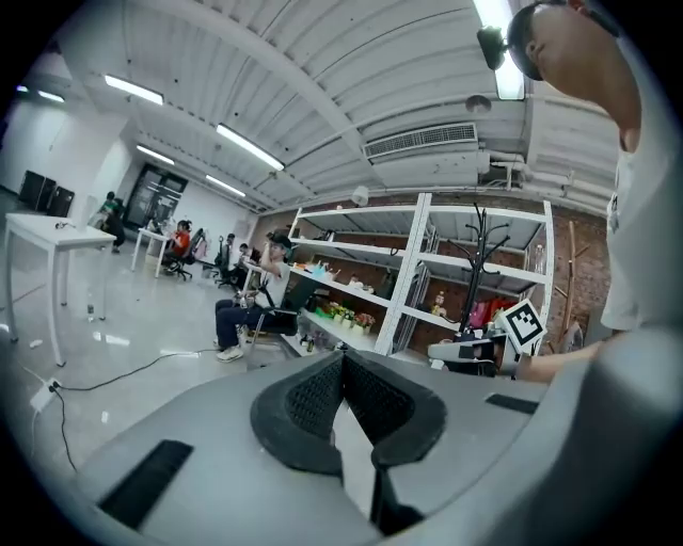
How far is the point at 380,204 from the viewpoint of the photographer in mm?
2442

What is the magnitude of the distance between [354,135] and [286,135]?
120.1 centimetres

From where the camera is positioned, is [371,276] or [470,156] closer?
[470,156]

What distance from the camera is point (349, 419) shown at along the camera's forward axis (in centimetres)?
106.1

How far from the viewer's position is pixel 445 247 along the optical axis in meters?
1.663

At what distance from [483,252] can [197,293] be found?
393.8 centimetres

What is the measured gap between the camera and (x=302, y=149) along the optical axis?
232.7 cm

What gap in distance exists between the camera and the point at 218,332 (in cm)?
117.1

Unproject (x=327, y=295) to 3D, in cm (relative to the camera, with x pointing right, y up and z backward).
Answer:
(-25.5, -38.0, -245.3)

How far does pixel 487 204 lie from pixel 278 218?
519.4 centimetres

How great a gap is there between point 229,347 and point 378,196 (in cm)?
284.8

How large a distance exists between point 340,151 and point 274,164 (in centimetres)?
111.6

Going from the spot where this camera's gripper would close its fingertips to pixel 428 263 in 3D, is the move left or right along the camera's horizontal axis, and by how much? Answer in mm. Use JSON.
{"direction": "right", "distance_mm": 745}

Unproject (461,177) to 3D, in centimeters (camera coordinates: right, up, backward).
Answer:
(135.9, 108.5, -145.5)

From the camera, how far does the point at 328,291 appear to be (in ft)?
8.118

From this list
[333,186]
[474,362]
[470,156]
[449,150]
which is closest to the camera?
[474,362]

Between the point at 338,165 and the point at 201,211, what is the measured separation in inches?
195.25

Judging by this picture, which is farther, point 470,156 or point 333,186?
point 333,186

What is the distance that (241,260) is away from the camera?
352.0 centimetres

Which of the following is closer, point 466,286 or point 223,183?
point 466,286

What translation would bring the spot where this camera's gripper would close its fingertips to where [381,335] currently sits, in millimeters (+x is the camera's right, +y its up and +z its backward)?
(291, -453, -1092)

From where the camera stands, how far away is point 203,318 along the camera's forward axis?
1.728m

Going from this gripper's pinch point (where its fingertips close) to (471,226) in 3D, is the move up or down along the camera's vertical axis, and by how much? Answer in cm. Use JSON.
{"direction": "up", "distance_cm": 36.2}

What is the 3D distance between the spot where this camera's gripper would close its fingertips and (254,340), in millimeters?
1594

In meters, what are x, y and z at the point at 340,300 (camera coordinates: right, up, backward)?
(-0.039, -0.424, -2.329)

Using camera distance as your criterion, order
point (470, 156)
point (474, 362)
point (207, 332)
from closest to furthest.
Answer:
point (474, 362) → point (470, 156) → point (207, 332)

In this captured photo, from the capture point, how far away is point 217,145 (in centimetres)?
243.9
